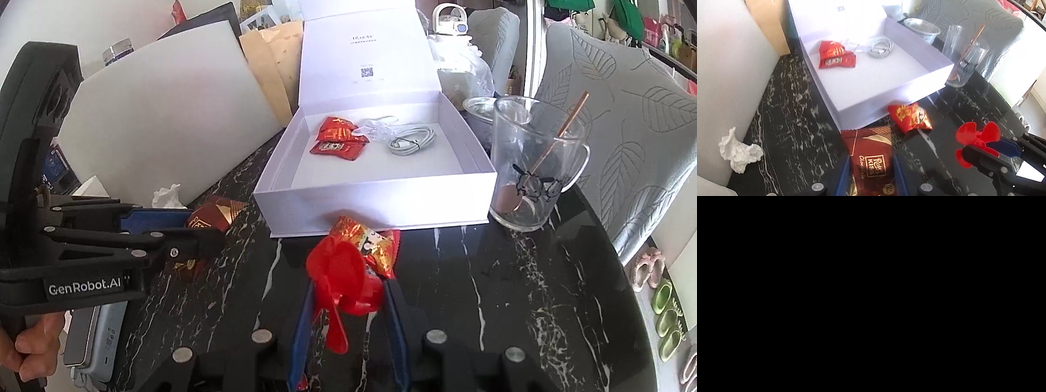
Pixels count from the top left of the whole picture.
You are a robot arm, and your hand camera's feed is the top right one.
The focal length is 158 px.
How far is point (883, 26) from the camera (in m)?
0.370
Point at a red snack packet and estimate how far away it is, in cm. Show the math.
Location: (910, 118)
Edges: (907, 105), (911, 130)
Apparent span = √((911 - 907)² + (130 - 105)²) = 25 px
Physical span ≈ 3.5 cm
Distance = focal length × physical span / apparent span = 158 × 3.5 / 25 = 22.1 cm
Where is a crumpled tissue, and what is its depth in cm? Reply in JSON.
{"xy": [739, 152], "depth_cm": 16.7}
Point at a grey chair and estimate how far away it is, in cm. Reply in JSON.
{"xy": [967, 24], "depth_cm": 42.9}
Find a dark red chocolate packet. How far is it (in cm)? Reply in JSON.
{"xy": [870, 167], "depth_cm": 11.4}
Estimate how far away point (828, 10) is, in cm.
29.8
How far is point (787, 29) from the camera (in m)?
0.332
